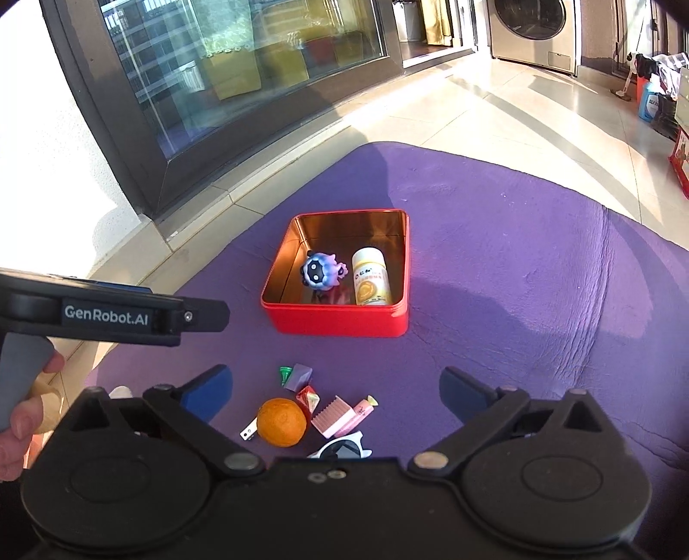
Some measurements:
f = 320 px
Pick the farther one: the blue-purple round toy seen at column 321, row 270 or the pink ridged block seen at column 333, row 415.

blue-purple round toy

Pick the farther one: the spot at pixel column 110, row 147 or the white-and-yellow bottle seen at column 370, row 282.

spot at pixel column 110, row 147

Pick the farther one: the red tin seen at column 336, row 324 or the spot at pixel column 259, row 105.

spot at pixel column 259, row 105

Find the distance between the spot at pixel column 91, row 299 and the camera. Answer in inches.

3.3

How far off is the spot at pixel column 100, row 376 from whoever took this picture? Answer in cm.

43.6

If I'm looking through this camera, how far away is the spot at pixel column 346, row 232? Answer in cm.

49.2

